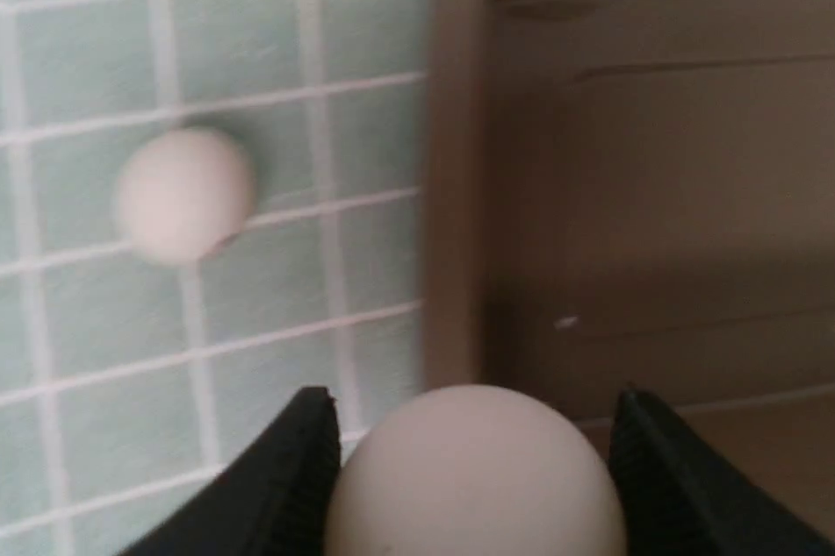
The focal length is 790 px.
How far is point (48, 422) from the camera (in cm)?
26.0
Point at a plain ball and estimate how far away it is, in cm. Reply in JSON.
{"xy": [476, 478], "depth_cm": 9.9}
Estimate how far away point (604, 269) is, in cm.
29.6
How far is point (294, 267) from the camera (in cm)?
27.5
